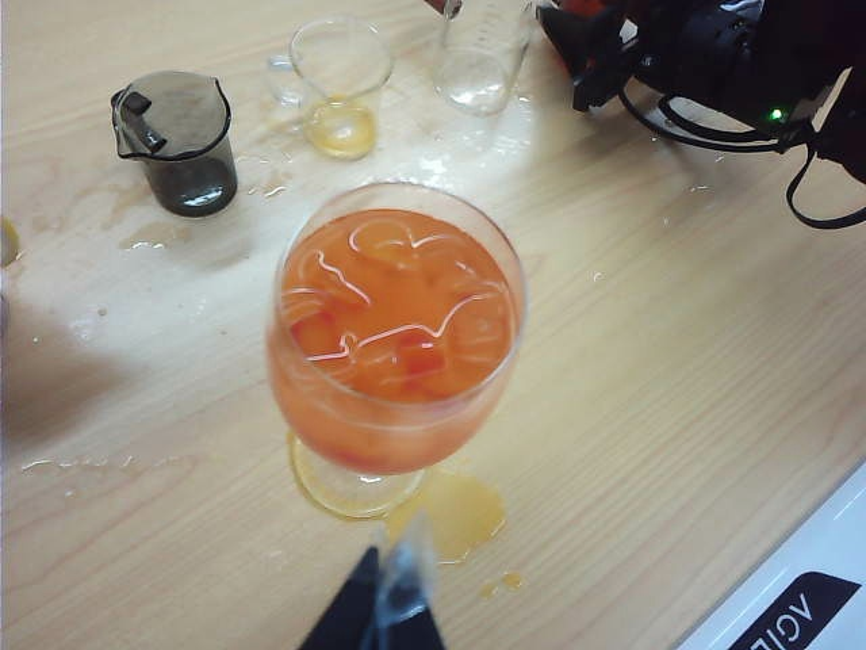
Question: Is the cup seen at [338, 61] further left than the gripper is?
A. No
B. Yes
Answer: B. Yes

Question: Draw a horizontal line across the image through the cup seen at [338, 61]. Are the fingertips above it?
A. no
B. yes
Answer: A. no

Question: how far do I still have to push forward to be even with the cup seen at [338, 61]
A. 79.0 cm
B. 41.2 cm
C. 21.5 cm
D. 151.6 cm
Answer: B. 41.2 cm

